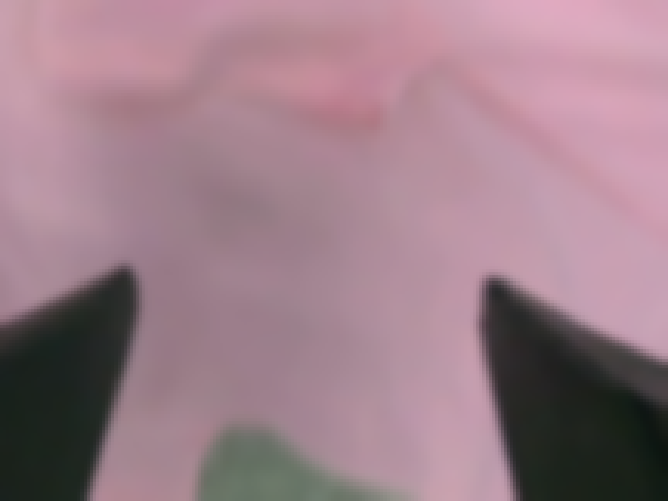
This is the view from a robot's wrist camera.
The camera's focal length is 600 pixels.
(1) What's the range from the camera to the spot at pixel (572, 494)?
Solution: ~9.6 cm
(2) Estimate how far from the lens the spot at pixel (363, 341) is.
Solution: ~31.9 cm
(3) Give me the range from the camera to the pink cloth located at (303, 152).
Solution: ~27.3 cm
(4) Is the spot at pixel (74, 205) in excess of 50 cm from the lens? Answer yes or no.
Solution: No
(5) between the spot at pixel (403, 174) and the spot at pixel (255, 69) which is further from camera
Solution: The spot at pixel (403, 174)
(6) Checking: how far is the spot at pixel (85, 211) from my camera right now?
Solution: ~24.1 cm
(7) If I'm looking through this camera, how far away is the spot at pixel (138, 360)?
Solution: ~26.9 cm
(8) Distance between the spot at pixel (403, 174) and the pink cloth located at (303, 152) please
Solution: ~5.5 cm
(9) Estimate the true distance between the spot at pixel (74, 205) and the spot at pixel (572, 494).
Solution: ~20.8 cm
